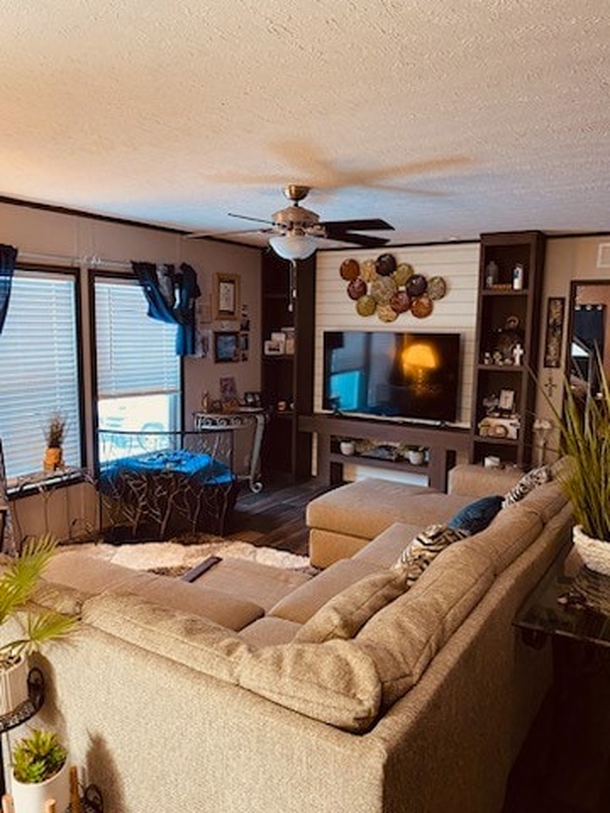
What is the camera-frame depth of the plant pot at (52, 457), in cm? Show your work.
Edge pixels: (53, 446), (53, 472)
Actual size parallel to the image plane: about 18.3 cm
Size in pixels = 472 - 446 = 26 px
Focal length: about 610 px
Depth = focal length * actual size / size in pixels = 610 * 18.3 / 26 = 429.3 cm
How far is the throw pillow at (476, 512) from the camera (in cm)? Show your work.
Edge pixels: (454, 530), (504, 496)
Actual size parallel to the image plane: about 27.3 cm
Size in pixels = sqrt((504 - 454)^2 + (530 - 496)^2) = 60 px
Depth = focal length * actual size / size in pixels = 610 * 27.3 / 60 = 277.6 cm
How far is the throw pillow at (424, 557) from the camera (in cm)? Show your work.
Edge pixels: (406, 583), (466, 531)
Actual size parallel to the image plane: about 29.6 cm
Size in pixels = sqrt((466 - 406)^2 + (583 - 531)^2) = 79 px
Depth = focal length * actual size / size in pixels = 610 * 29.6 / 79 = 228.6 cm
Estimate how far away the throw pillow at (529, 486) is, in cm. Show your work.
Edge pixels: (502, 501), (551, 468)
Actual size parallel to the image plane: about 30.2 cm
Size in pixels = sqrt((551 - 502)^2 + (501 - 468)^2) = 59 px
Depth = focal length * actual size / size in pixels = 610 * 30.2 / 59 = 312.2 cm
